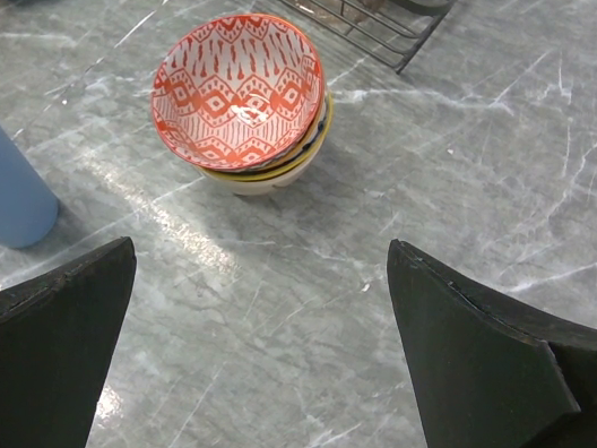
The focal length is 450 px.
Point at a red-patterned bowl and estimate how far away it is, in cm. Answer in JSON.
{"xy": [239, 87], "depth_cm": 34.7}
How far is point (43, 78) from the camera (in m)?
0.438
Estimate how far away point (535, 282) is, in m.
0.364
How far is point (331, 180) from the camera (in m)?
0.398
